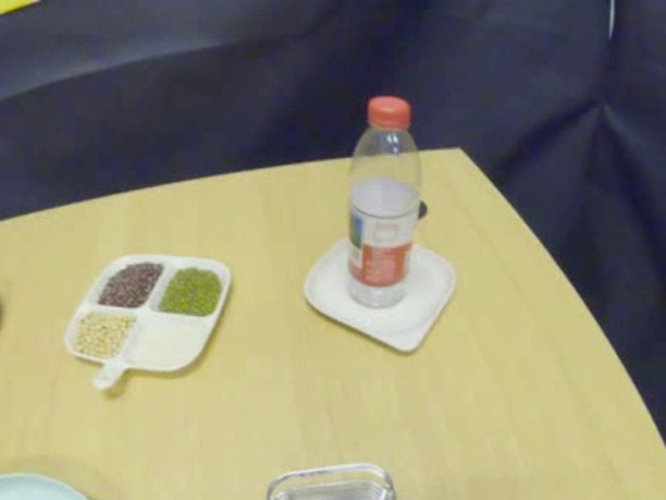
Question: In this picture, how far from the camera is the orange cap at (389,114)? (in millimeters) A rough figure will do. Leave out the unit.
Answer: 387

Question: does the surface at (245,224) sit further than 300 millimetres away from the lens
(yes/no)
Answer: Yes.

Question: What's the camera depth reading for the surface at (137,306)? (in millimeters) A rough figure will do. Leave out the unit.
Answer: 491

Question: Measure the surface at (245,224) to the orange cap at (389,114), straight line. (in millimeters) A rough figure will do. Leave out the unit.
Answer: 305

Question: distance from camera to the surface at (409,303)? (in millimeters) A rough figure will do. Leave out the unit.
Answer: 495

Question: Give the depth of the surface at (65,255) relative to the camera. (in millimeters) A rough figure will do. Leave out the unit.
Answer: 598

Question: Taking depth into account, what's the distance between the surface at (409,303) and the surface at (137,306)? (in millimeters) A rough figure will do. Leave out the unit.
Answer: 281

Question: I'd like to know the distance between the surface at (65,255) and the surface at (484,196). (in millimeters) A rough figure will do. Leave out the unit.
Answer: 581

